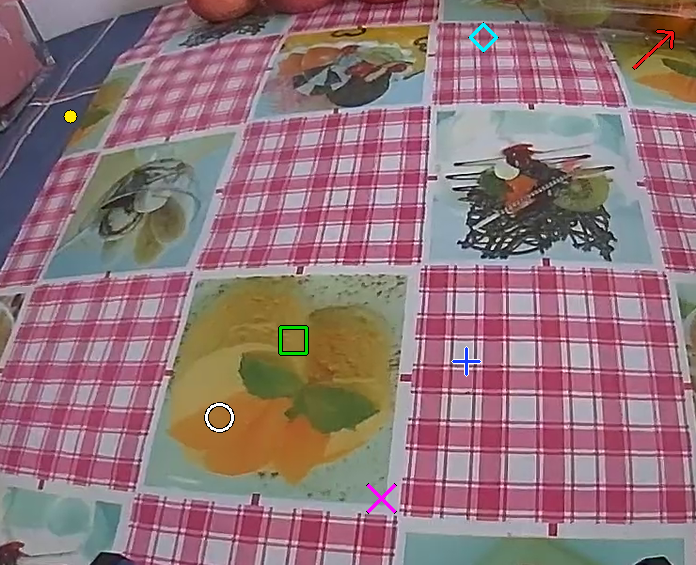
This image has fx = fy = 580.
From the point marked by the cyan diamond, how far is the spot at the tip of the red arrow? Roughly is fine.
15 cm

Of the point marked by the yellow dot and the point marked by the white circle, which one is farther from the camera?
the point marked by the yellow dot

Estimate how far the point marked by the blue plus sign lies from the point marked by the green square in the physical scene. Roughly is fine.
8 cm

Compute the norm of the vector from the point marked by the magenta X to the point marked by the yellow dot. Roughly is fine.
44 cm

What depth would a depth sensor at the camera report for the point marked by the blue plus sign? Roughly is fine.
25 cm

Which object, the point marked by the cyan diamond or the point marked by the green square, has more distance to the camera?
the point marked by the cyan diamond

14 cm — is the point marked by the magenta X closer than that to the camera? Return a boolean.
false

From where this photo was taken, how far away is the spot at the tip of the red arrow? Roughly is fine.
37 cm

